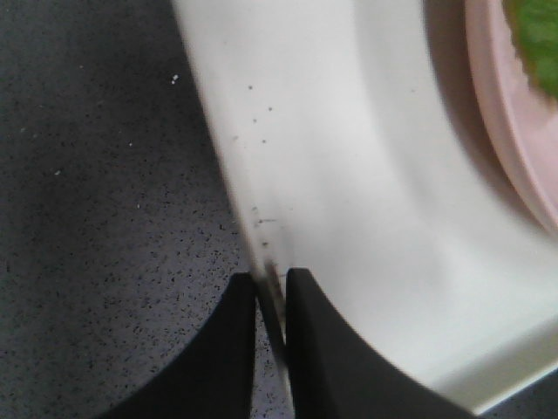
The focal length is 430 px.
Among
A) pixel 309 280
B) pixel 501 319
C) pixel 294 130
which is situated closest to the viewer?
pixel 309 280

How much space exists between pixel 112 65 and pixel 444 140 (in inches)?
9.75

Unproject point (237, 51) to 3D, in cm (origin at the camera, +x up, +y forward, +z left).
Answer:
(4.1, 13.0, 1.0)

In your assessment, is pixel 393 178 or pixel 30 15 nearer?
pixel 393 178

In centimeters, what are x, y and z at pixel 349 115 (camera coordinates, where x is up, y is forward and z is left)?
(2.4, 14.0, -2.6)

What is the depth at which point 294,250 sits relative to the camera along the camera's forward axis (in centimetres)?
13.6

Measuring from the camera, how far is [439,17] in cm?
14.9

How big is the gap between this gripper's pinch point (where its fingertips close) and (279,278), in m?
0.01

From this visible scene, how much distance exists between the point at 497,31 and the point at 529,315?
10.1 cm

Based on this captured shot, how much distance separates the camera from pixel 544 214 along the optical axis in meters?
0.15

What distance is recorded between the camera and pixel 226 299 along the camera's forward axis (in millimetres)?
96

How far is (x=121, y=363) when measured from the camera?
282 millimetres

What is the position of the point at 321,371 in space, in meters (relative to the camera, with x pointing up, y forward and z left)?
(-0.030, 0.071, -0.008)

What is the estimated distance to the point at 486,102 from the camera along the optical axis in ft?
0.48

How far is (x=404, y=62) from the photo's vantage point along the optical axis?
0.14 meters

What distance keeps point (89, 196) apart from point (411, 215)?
0.755ft

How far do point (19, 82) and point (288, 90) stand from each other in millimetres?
245

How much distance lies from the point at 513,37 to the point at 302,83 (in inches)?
2.92

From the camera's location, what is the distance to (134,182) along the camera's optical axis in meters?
0.30

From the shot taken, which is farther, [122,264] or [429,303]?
[122,264]

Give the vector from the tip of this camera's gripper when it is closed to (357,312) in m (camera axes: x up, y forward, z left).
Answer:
(-0.010, 0.021, -0.028)

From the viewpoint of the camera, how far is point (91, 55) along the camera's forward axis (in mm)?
303

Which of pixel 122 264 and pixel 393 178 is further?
pixel 122 264

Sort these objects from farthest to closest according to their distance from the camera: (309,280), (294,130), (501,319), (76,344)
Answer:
(76,344) > (501,319) > (294,130) > (309,280)

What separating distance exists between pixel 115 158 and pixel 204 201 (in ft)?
0.23

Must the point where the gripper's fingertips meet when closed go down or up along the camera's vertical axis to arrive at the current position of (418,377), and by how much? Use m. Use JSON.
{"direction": "down", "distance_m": 0.035}

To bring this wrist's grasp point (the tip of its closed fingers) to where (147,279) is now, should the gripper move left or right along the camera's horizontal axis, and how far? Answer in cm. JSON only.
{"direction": "left", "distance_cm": 8.4}
